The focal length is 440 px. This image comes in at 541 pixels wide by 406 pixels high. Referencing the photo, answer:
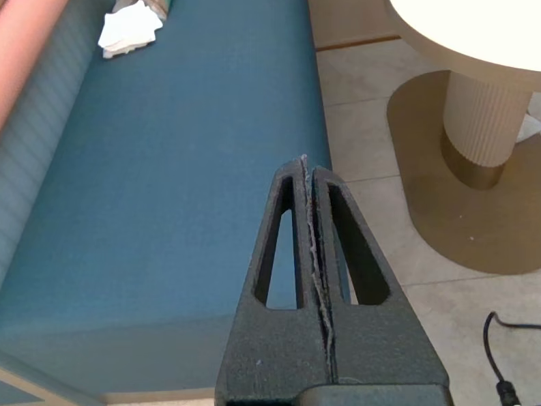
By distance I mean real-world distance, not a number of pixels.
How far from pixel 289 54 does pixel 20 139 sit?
20.69 inches

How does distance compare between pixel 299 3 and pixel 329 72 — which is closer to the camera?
pixel 299 3

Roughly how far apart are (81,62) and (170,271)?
24.86 inches

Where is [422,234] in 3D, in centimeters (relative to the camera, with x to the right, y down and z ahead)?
(40.1, 8.2, 118.2)

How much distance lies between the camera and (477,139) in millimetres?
1050

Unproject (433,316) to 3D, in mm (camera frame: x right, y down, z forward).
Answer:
(381, 267, 1052)

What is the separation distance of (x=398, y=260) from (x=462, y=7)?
0.835 metres

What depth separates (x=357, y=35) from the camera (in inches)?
67.86

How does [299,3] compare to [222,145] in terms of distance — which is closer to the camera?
[222,145]

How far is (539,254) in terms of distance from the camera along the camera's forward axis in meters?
1.093

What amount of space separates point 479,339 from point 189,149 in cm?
76.5

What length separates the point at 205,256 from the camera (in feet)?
2.046

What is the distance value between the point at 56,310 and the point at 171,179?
26.0cm

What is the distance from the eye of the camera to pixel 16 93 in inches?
28.35

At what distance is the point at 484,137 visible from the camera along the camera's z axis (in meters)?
1.033

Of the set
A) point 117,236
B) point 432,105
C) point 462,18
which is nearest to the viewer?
point 462,18

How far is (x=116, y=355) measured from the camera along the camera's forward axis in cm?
68.1

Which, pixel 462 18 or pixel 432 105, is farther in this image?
pixel 432 105

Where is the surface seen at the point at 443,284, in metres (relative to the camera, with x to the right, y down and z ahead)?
(0.422, 0.198, 1.095)

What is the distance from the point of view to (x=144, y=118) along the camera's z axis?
84.8cm

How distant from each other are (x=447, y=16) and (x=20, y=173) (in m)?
0.690

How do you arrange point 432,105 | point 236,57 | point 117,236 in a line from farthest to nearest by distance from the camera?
point 432,105 > point 236,57 > point 117,236

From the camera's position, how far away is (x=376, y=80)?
1.565 metres
